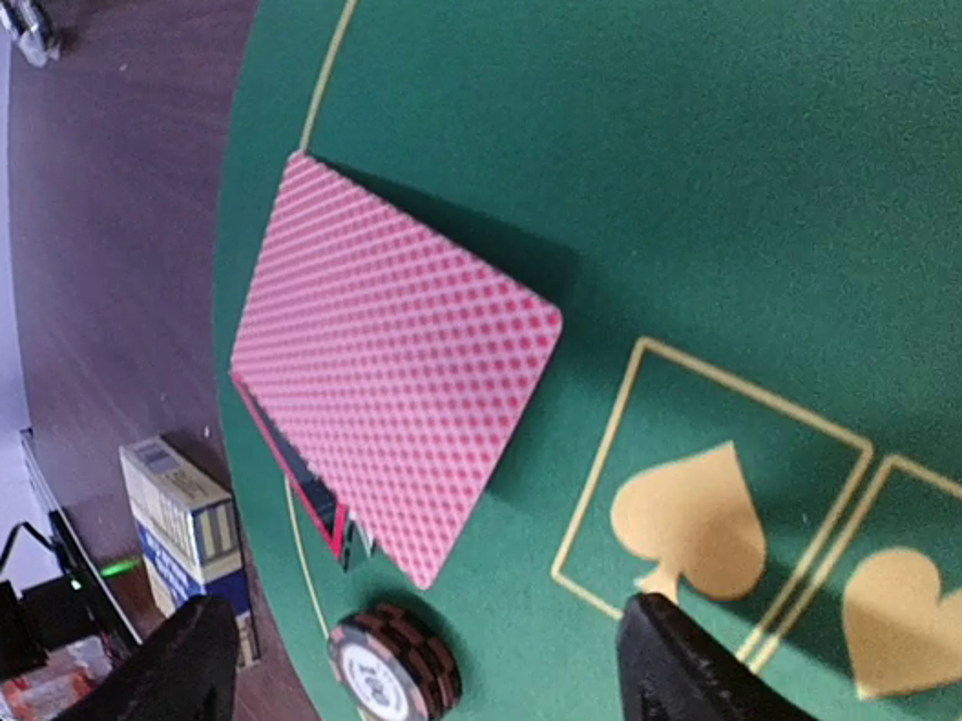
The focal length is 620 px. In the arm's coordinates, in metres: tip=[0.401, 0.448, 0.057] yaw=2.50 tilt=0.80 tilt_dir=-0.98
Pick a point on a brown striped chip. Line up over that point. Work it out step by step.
Brown striped chip: pixel (395, 668)
Where the gripper would land: (549, 549)
Gap right in the picture ≈ -0.033 m
Gap up in the picture ≈ -0.046 m
Picture right, in the arm's axes = (cos(yaw), sin(yaw)) = (cos(2.50), sin(2.50)) = (-0.801, 0.598)
Picture up, in the arm's axes = (-sin(yaw), cos(yaw)) = (-0.598, -0.801)
Move = gap right × picture right + gap up × picture up = -0.033 × (-0.801, 0.598) + (-0.046) × (-0.598, -0.801) = (0.054, 0.017) m
New position = tip + move = (0.401, 0.448) + (0.054, 0.017) = (0.455, 0.465) m
Distance to move = √(0.054² + 0.017²) = 0.057 m
Lined up before the move (within 0.02 m)? 0.057 ≥ 0.02, so no
